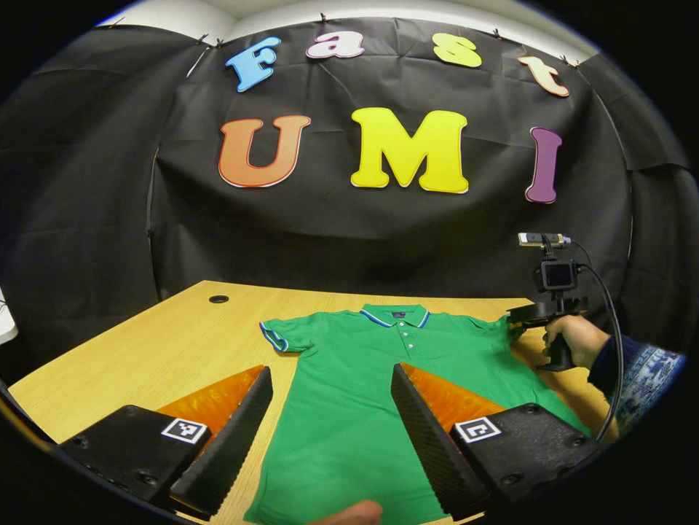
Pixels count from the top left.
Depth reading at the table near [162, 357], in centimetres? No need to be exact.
27 cm

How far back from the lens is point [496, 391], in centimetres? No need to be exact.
25 cm

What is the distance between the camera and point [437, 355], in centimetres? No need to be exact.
36 cm

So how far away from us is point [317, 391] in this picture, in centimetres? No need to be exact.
28 cm

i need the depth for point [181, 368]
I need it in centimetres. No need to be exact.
26 cm

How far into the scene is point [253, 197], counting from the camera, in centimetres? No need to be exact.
65 cm

